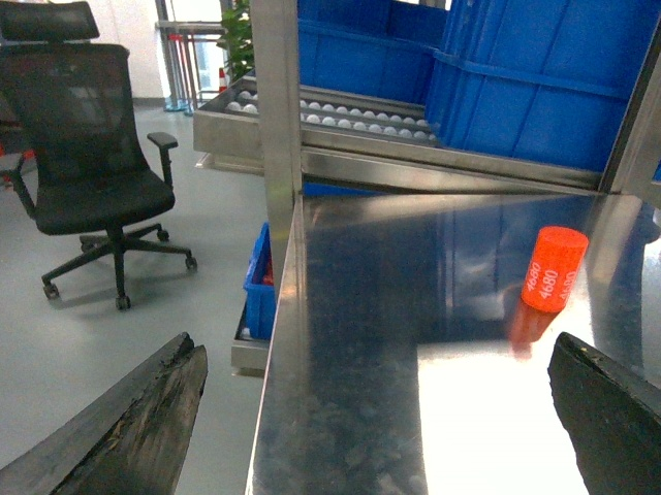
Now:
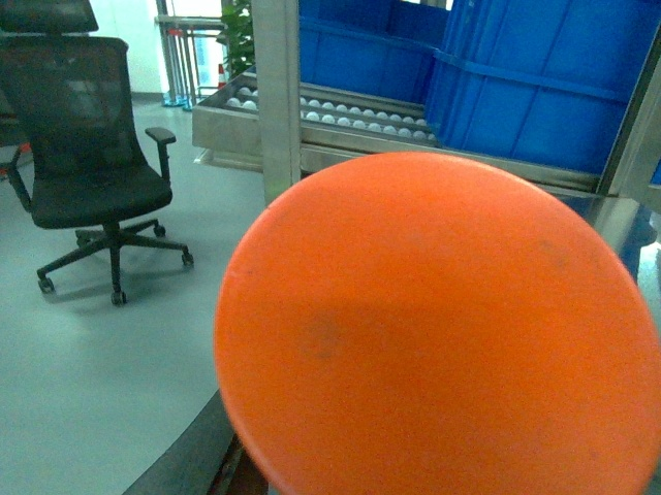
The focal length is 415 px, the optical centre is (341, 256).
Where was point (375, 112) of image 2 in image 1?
[375, 114]
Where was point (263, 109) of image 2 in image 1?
[264, 113]
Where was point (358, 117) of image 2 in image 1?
[359, 118]
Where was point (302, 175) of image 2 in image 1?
[303, 178]
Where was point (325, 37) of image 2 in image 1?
[325, 40]
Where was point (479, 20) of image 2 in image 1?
[478, 19]
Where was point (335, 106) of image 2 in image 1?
[335, 108]
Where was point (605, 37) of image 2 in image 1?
[605, 34]
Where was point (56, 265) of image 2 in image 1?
[60, 271]
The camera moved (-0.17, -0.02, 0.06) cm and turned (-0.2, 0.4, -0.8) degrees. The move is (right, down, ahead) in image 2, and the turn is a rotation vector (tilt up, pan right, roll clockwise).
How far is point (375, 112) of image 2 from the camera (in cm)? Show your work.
Same point in image 1: (375, 114)
Lens distortion: small
Corrected for the turn = (375, 114) rotated by (0.2, -0.4, 0.8) degrees = (374, 113)
Shift in x = 374 − 375 = -1 px, too small to triangulate
Depth ≈ 113.4 cm
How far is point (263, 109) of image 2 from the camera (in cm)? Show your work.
Same point in image 1: (264, 113)
Lens distortion: small
Corrected for the turn = (264, 113) rotated by (0.2, -0.4, 0.8) degrees = (263, 110)
Shift in y = 110 − 109 = 1 px, too small to triangulate
Depth ≈ 67.1 cm
